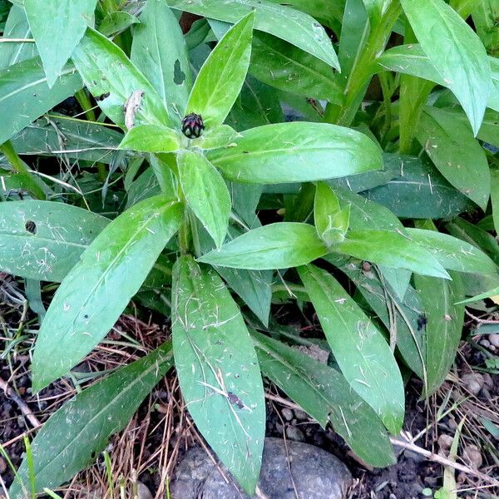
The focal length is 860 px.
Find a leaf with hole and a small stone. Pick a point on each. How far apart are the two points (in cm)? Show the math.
Leaf with hole: pixel (219, 369), depth ≈ 56.1 cm
Small stone: pixel (273, 475), depth ≈ 62.9 cm
Difference across the image ≈ 9.4 cm
Depth difference = 62.9 - 56.1 = 6.8 cm
Straight-line distance = √(difference across the image² + depth difference²) = √(9.4² + 6.8²) = 11.6 cm
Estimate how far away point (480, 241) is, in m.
0.752
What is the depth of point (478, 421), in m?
0.692
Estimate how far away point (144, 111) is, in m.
0.530
